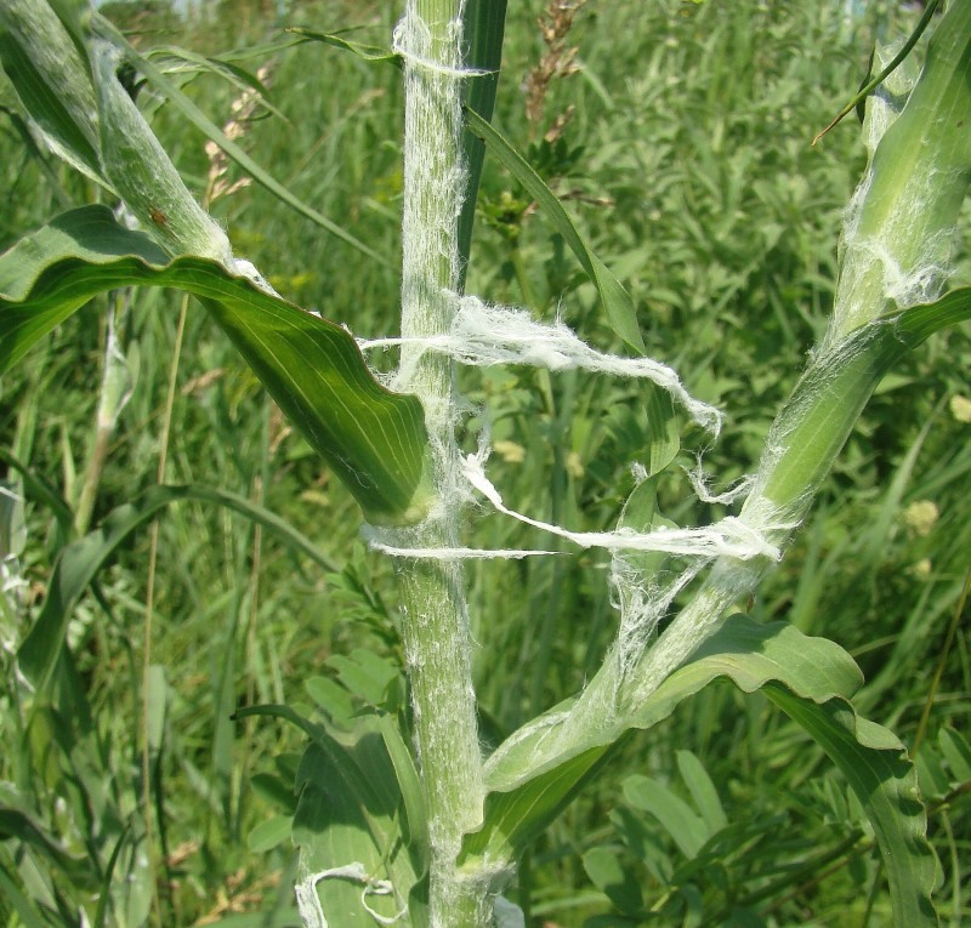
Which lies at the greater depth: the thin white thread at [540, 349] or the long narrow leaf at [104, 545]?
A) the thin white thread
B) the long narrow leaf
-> B
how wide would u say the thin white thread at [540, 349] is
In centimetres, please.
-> 0.5 centimetres.
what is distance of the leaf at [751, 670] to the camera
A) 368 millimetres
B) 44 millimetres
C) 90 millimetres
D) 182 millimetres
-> D
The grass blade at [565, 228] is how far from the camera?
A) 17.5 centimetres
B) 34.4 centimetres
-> A
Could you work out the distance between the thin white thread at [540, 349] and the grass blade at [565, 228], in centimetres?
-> 1.4 centimetres.
